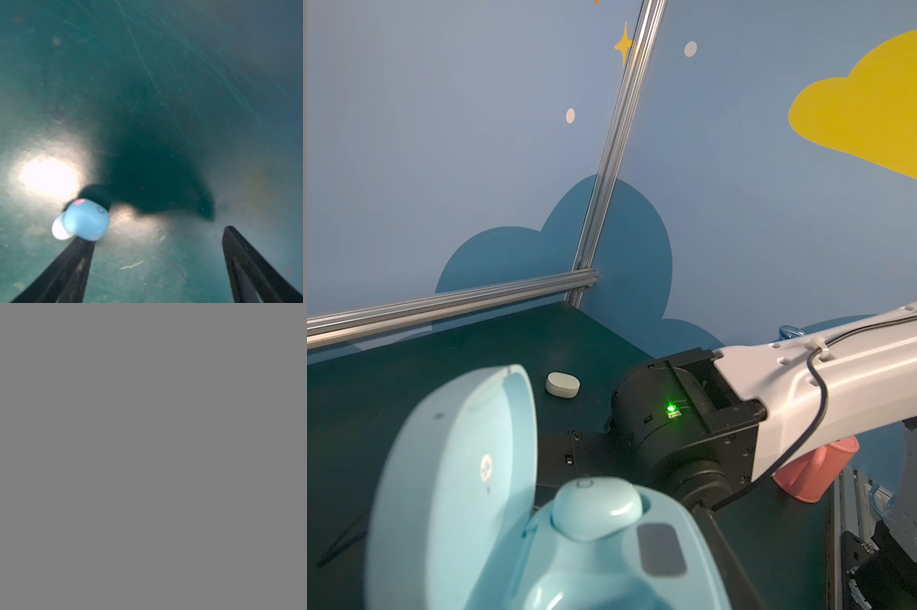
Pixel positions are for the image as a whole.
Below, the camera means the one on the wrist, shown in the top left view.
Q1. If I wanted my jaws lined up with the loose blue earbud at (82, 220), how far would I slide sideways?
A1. Should be 34 mm to the left.

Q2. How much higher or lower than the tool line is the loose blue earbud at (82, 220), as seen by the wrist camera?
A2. Just 19 mm up.

